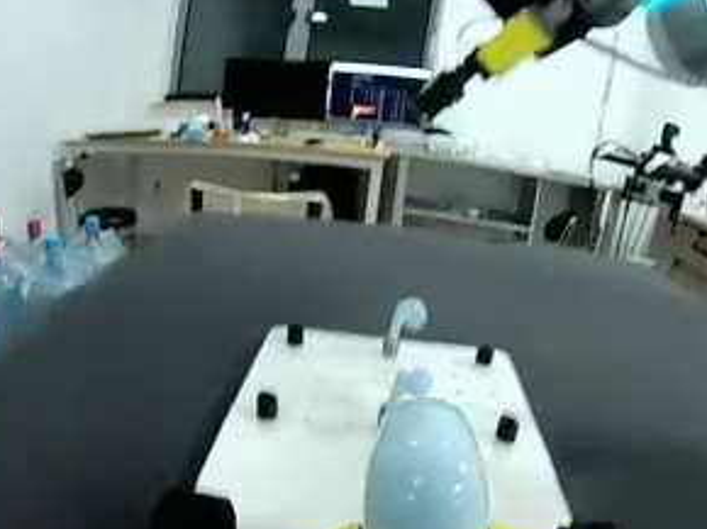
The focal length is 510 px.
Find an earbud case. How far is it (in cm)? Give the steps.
Location: (425, 505)
Opposite edges: (364, 526), (486, 526)
Apparent size = 486 − 364 = 122 px
Real size ≈ 2.6 cm
Distance = focal length × real size ÷ apparent size = 510 × 2.6 ÷ 122 = 10.9 cm
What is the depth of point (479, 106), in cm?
267.5
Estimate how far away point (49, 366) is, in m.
0.253
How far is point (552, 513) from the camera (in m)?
0.208
